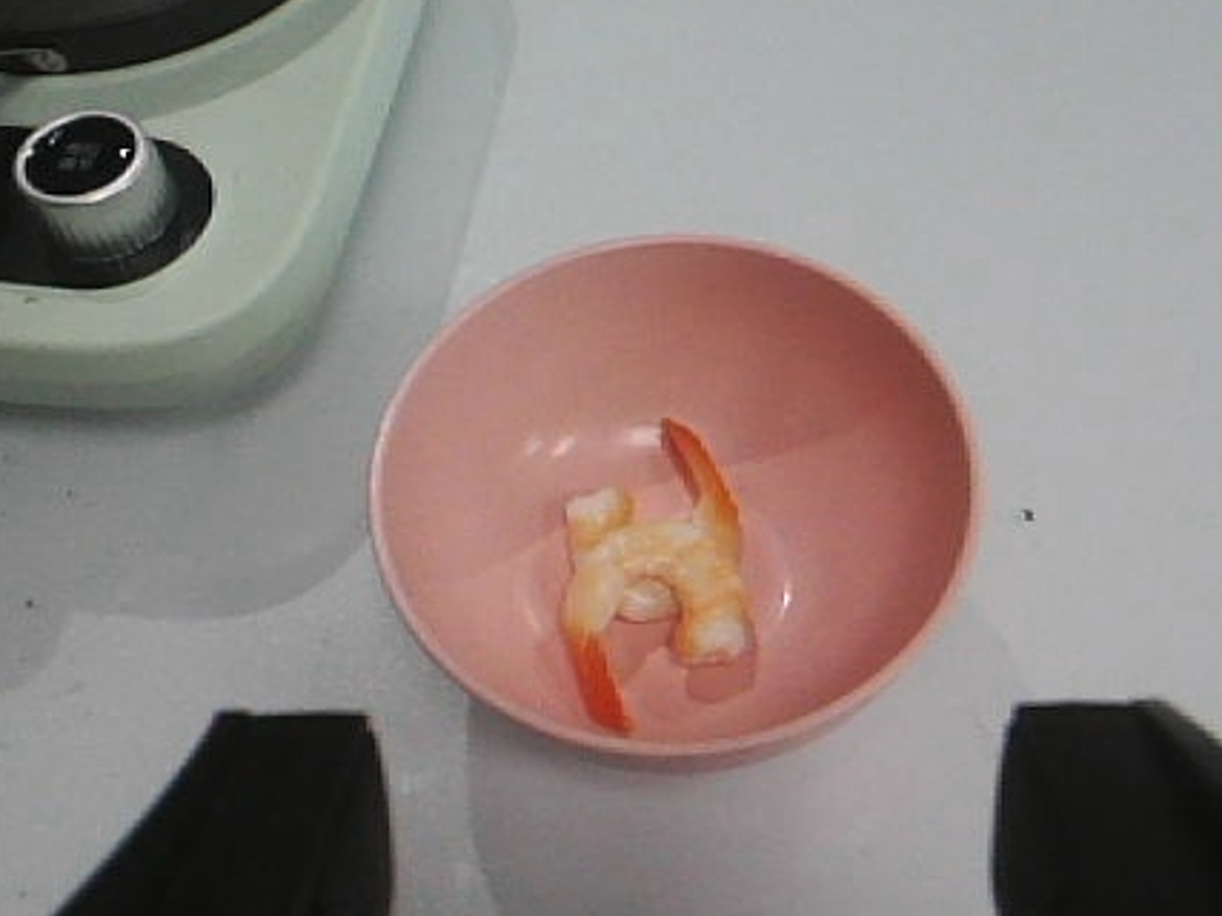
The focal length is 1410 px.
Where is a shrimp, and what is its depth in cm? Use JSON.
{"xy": [673, 565], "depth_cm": 34.3}
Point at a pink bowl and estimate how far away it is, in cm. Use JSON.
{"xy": [819, 399], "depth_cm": 35.8}
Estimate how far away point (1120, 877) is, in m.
0.09
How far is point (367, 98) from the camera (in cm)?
38.7
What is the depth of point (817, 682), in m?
0.33
